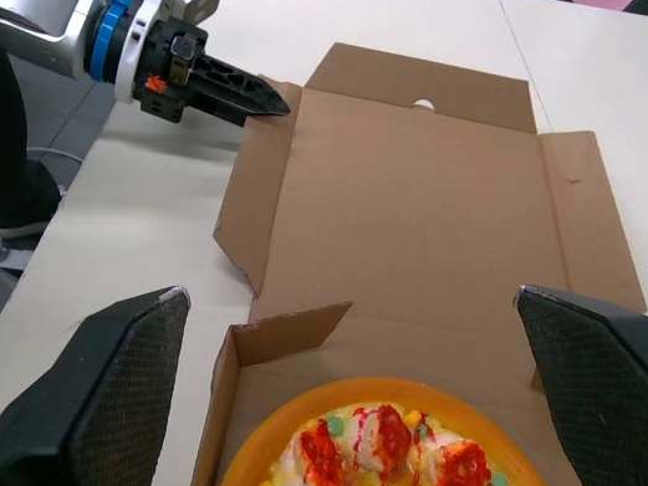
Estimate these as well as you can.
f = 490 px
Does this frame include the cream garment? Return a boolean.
false

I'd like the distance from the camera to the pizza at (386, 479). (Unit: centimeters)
21.0 centimeters

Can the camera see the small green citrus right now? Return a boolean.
false

